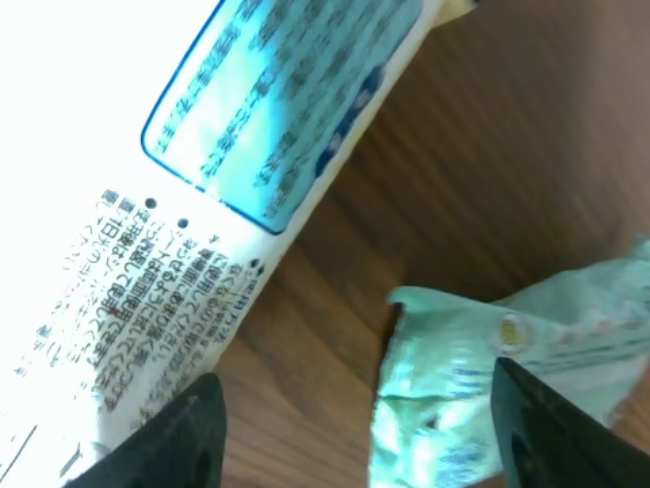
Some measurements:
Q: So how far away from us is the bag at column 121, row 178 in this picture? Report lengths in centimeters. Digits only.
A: 7.9
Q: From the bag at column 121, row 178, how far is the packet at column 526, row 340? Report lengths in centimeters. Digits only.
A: 12.3
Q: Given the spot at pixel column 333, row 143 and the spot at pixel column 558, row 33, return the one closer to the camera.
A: spot at pixel column 333, row 143
